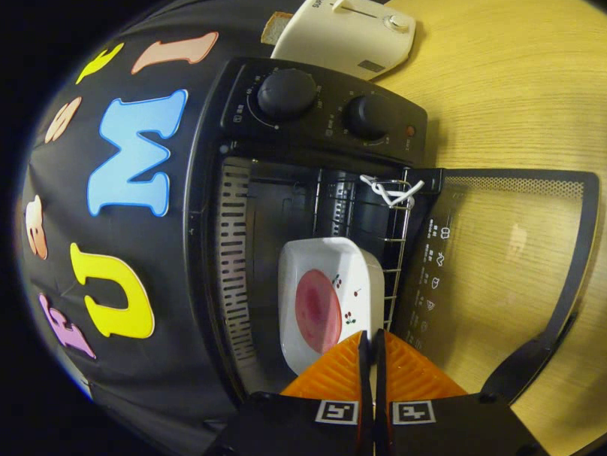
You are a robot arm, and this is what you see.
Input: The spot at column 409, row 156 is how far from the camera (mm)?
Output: 167 millimeters
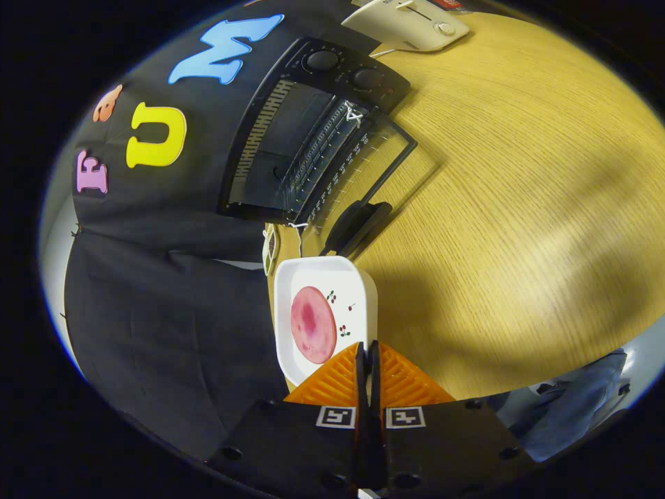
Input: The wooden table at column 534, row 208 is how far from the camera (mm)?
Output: 112 millimeters
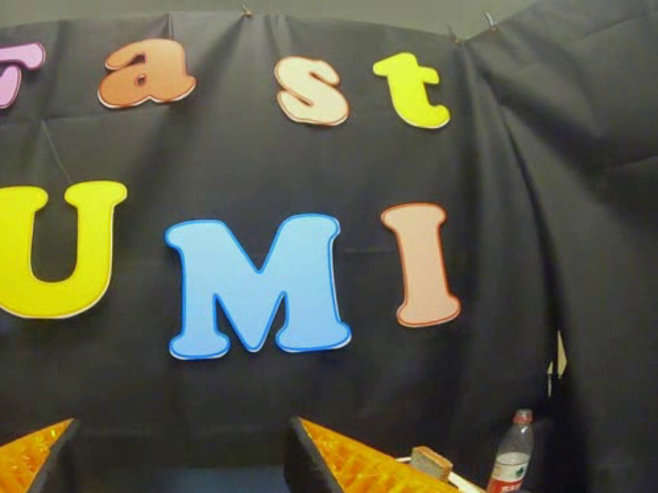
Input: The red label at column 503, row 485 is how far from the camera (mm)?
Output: 525 millimeters
